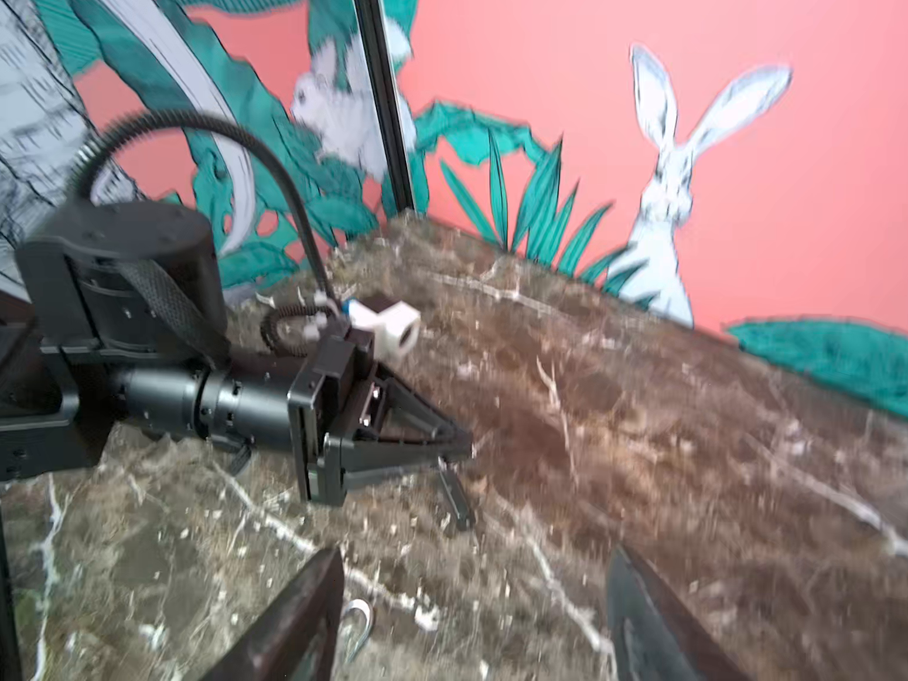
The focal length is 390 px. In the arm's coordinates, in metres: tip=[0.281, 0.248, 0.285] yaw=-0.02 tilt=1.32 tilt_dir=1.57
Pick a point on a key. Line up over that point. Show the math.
Key: pixel (455, 496)
Where the gripper would land: below the image
Offset right in the image ≈ -0.030 m
Offset up in the image ≈ 0.164 m
Image right, in the arm's axes = (cos(yaw), sin(yaw)) = (cos(-0.02), sin(-0.02)) = (1.000, -0.020)
Image up, in the arm's axes = (-sin(yaw), cos(yaw)) = (0.020, 1.000)
Move = offset right × image right + offset up × image up = -0.030 × (1.000, -0.020) + 0.164 × (0.020, 1.000) = (-0.027, 0.165) m
Goal = tip + move = (0.281, 0.248) + (-0.027, 0.165) = (0.254, 0.413) m
Distance to move = √((-0.027)² + 0.165²) = 0.167 m
Lined up to begin with (within 0.02 m)? 0.167 ≥ 0.02, so no
